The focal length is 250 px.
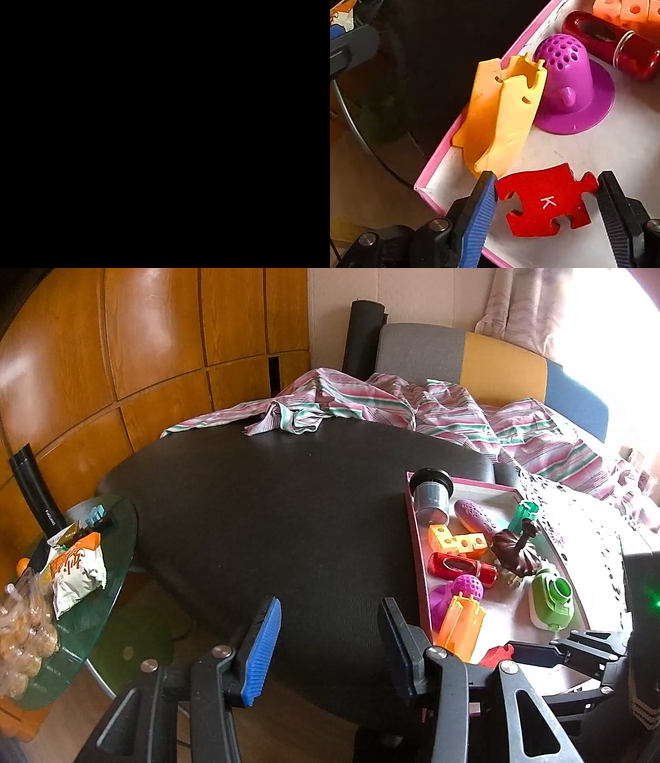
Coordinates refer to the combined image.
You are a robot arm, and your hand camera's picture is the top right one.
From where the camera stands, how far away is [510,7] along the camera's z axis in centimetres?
22.7

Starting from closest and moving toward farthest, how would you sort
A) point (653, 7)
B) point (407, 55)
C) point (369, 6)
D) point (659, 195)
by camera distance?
point (659, 195)
point (653, 7)
point (407, 55)
point (369, 6)

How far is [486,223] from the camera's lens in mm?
103

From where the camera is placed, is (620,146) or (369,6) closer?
(620,146)

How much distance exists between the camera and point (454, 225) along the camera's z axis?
8.6 cm

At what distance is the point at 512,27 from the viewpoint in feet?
0.696

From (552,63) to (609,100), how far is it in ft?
0.153

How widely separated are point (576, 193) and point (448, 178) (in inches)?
2.83

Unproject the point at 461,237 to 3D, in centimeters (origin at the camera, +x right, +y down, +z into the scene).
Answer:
(-1.3, 3.5, 8.0)

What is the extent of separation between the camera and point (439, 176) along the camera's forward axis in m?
0.139

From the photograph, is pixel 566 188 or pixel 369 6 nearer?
pixel 566 188

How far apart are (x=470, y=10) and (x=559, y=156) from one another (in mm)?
197

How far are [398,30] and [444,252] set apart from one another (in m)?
0.306

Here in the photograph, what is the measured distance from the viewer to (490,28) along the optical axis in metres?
0.224

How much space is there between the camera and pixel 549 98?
0.131m

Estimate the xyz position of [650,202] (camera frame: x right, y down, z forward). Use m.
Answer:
(0.078, 0.038, 0.108)

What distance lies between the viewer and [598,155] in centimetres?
13.0
